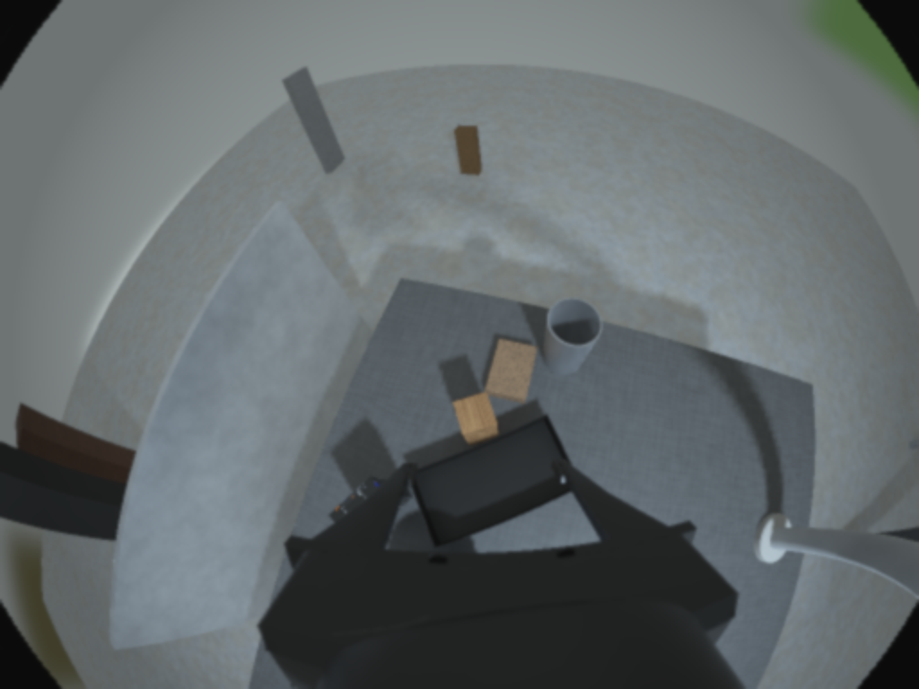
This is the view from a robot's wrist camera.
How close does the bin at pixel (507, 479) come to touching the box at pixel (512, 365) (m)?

0.036

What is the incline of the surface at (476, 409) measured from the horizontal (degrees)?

0

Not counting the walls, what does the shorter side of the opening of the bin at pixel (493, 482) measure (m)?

0.114

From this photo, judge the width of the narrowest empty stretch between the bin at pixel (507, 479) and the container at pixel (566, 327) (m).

0.077

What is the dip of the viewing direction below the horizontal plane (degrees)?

63

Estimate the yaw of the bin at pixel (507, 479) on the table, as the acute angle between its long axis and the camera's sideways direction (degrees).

22

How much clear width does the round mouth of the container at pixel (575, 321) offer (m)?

0.073

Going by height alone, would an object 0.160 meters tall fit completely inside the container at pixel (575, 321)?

nope

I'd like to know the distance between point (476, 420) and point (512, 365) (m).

0.140

